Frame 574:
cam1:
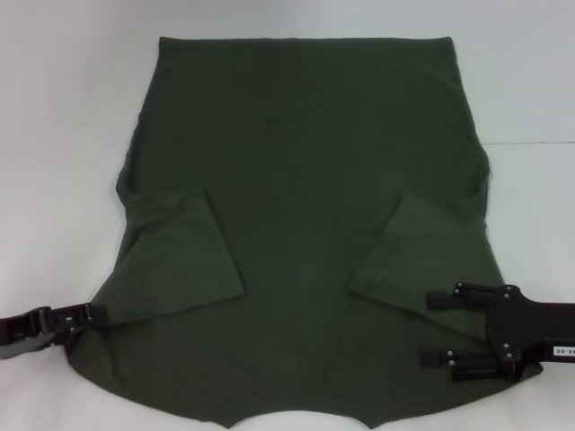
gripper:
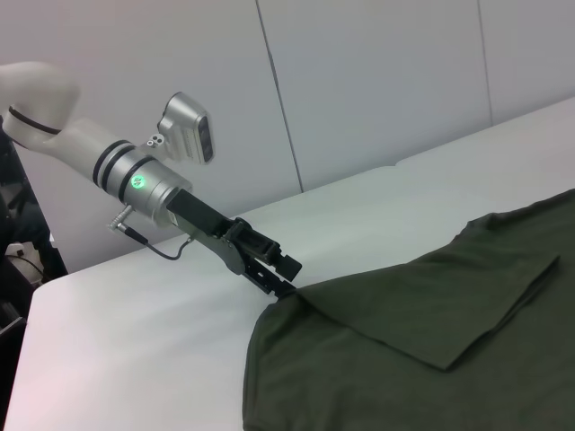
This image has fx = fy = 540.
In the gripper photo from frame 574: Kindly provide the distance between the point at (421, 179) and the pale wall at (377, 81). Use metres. 0.198 m
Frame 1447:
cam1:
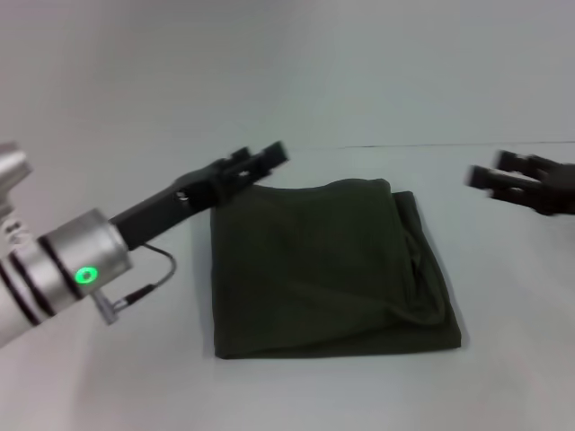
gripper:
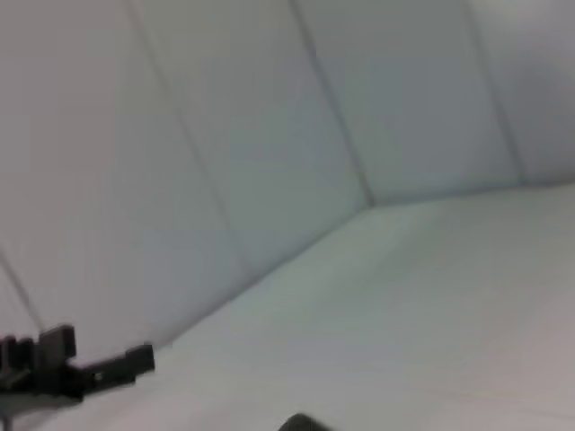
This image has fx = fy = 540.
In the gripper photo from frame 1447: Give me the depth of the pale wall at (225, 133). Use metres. 1.056 m
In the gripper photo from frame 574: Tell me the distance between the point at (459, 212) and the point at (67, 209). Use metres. 0.562 m
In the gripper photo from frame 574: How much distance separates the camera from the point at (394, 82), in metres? 0.929 m
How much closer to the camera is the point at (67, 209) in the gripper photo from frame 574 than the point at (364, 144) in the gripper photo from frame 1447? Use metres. 0.414 m
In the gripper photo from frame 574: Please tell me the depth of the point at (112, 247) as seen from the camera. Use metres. 0.857 m
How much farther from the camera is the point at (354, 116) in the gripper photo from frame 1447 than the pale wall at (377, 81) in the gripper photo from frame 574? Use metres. 0.296 m
